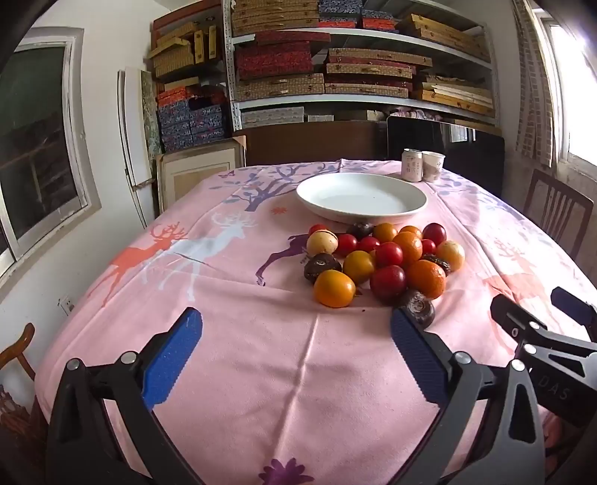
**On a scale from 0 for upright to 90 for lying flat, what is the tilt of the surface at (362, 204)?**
87°.

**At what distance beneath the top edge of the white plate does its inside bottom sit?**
3 cm.

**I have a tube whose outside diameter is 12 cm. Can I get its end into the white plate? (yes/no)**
Yes.

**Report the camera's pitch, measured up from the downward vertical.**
60°.

